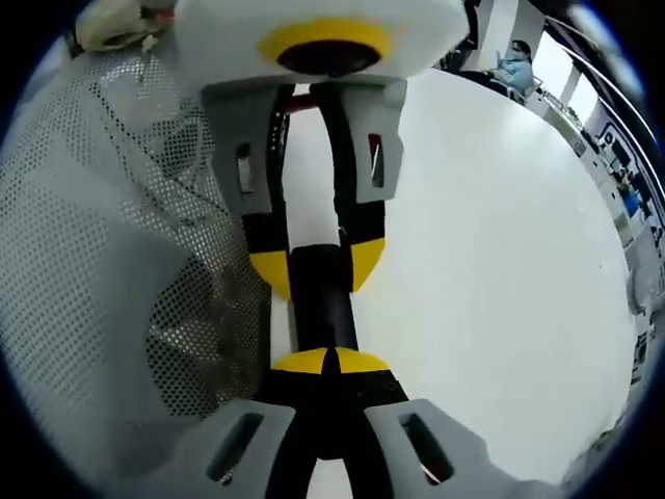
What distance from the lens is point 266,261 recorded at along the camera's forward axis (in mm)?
117

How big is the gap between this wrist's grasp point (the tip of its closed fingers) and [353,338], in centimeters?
0.7

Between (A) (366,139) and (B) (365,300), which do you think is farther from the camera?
(B) (365,300)

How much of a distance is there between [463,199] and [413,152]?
0.083 meters

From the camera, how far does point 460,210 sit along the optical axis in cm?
19.7

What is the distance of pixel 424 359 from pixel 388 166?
134 millimetres

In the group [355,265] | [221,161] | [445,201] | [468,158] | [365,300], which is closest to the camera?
[221,161]

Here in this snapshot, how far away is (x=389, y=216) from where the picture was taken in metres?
0.189

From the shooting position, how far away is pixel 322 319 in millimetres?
133

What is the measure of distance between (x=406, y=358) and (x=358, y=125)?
14.9 centimetres

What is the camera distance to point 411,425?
0.048m

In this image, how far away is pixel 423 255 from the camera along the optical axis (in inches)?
6.83

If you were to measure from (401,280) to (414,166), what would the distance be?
0.136 m

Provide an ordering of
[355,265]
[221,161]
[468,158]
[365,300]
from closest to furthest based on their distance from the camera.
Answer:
[221,161], [355,265], [365,300], [468,158]

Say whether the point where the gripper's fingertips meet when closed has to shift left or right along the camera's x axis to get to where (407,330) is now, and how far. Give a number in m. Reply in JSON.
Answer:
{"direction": "right", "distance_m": 0.046}

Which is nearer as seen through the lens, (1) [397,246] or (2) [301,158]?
(1) [397,246]

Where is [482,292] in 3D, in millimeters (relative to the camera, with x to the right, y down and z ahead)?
(136, 39, 159)

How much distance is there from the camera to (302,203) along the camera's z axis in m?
0.192

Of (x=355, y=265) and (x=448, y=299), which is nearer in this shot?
(x=355, y=265)

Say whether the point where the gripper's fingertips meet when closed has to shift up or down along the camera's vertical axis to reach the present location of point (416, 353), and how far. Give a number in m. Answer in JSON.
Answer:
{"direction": "down", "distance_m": 0.021}

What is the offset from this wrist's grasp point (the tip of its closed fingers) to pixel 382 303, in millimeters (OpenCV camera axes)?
(27, -16, 28)

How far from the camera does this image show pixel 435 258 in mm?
172

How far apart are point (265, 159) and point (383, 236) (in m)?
0.074

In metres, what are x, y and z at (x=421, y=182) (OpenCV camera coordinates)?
(0.096, -0.071, 0.211)

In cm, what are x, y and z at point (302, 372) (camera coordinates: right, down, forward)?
(-1.1, 5.1, 8.0)

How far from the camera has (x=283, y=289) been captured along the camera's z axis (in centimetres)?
13.4

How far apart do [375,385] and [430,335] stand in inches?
3.75
